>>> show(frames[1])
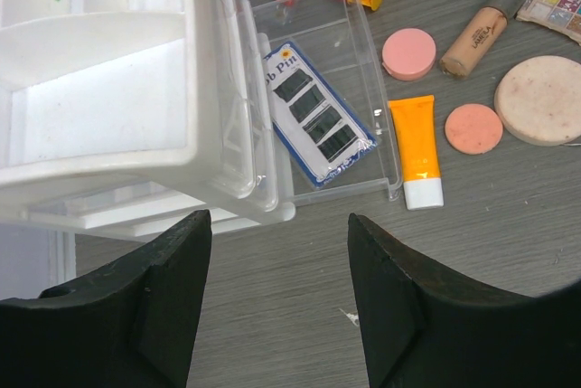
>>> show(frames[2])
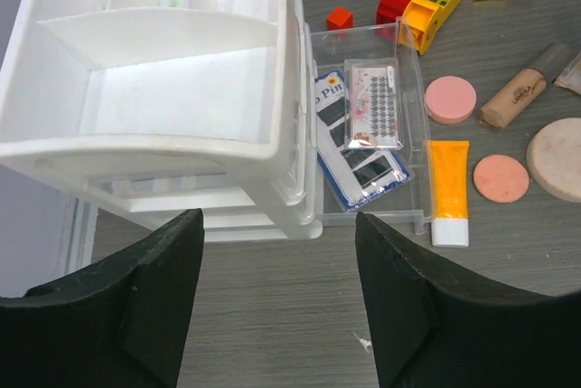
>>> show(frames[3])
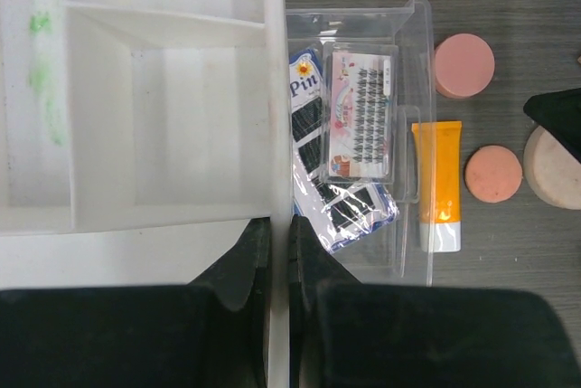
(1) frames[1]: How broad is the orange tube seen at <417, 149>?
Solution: 3.5 centimetres
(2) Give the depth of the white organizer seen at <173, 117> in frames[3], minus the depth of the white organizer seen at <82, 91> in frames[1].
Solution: -6.9 centimetres
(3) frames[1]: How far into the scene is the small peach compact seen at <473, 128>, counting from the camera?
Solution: 38.7 centimetres
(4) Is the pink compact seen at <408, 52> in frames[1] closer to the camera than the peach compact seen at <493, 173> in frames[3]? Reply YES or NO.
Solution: NO
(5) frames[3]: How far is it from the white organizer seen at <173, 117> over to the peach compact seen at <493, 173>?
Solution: 29.8 centimetres
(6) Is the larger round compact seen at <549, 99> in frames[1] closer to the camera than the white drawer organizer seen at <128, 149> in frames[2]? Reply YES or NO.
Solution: NO
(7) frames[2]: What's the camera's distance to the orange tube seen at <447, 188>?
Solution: 40.2 centimetres
